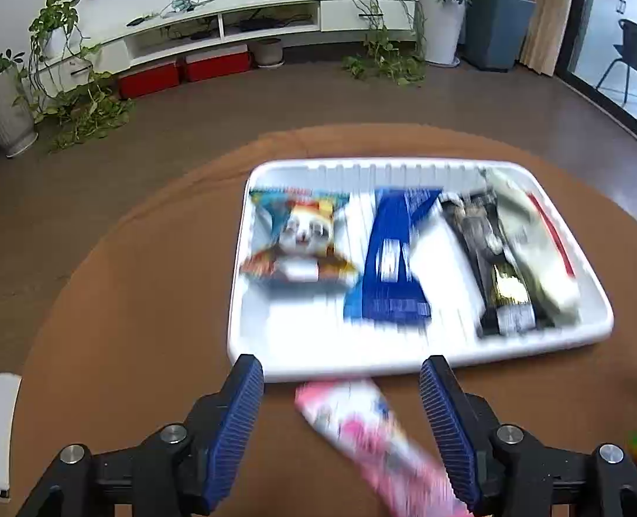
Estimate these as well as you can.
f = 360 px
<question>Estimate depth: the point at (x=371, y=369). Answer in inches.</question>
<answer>7.8</answer>
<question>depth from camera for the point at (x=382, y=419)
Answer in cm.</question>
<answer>19.0</answer>
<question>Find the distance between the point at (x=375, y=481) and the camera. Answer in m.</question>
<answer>0.170</answer>
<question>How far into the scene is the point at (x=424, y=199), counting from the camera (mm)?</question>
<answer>292</answer>
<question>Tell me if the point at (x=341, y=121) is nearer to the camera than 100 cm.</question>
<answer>no</answer>
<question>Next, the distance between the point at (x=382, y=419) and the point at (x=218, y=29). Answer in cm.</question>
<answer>209.2</answer>
